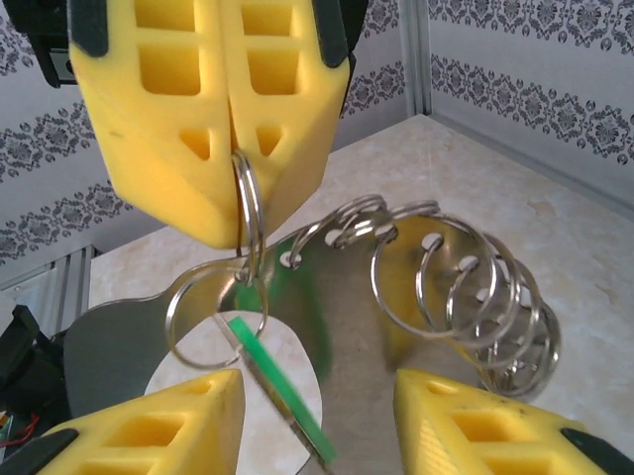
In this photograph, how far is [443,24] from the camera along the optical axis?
0.70m

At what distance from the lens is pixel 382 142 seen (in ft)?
2.51

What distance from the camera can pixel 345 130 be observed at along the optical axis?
82.0cm

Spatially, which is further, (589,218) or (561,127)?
(561,127)

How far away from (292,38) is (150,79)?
0.03 metres

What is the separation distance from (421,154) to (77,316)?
63.1 centimetres

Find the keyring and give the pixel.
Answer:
(466,297)

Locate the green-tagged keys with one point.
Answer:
(279, 387)

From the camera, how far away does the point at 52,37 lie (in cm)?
11.5

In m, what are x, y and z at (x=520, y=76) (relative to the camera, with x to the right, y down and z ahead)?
(0.314, -0.255, 0.596)

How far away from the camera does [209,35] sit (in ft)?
0.24

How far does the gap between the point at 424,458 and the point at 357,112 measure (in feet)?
2.65

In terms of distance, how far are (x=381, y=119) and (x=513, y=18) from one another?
0.32 m

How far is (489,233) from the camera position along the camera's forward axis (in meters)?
0.52

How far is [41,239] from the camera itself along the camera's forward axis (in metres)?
0.69

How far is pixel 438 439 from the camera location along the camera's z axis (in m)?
0.06

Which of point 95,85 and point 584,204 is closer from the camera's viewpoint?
point 95,85

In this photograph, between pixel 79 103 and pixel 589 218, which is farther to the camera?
pixel 79 103

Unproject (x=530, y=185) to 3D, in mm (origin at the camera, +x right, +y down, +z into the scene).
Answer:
(316, -83, 573)
